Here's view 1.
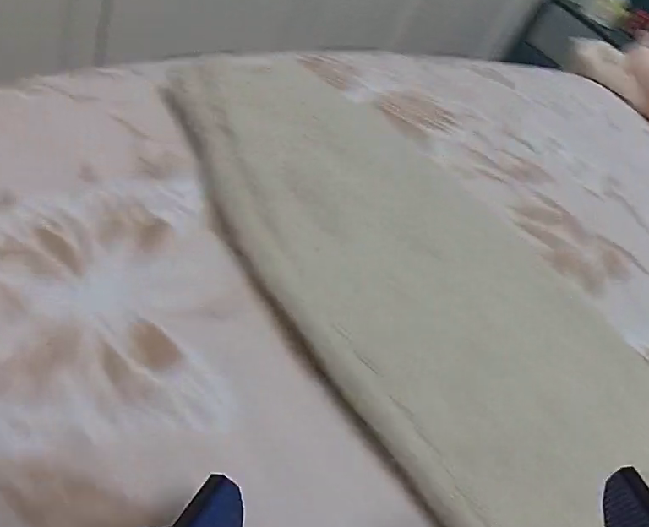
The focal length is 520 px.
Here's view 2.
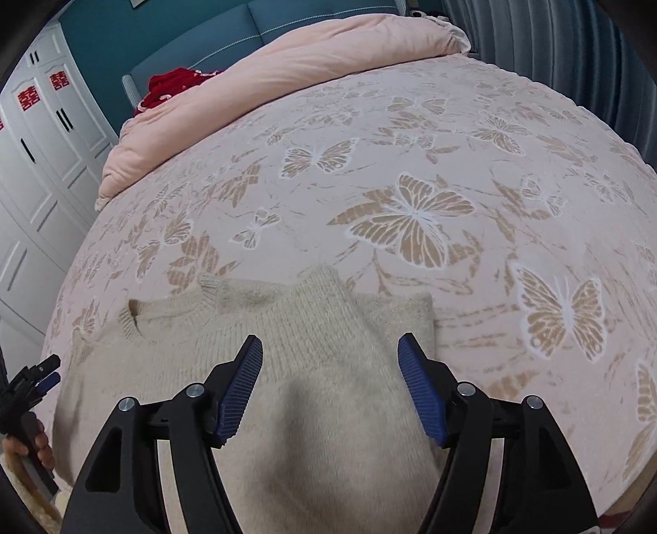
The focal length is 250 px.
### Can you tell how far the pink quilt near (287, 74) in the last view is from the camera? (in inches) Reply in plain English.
Roughly 26.1 inches.

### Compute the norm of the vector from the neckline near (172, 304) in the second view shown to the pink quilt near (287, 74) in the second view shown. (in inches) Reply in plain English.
Roughly 32.8 inches.

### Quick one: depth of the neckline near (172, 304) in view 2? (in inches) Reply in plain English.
Around 10.0 inches.

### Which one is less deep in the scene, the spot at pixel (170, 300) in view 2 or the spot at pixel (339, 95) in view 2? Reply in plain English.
The spot at pixel (170, 300) in view 2 is closer.

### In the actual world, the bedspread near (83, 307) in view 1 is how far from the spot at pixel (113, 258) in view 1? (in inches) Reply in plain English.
About 0.9 inches apart.

